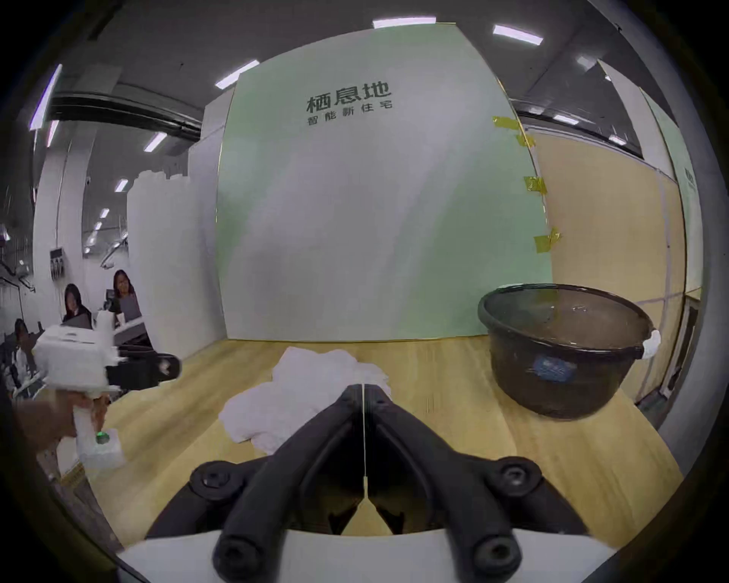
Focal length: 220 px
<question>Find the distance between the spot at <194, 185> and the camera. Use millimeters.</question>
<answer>I'd say 621 mm.</answer>
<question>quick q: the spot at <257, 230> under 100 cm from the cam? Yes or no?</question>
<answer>yes</answer>
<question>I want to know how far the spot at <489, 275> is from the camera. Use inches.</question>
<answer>I'd say 21.1 in.</answer>
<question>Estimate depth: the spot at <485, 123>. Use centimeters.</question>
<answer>The spot at <485, 123> sits about 47.9 cm away.</answer>
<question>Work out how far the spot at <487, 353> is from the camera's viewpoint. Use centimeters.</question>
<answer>Roughly 46.0 cm.</answer>
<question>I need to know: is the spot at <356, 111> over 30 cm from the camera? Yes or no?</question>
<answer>yes</answer>
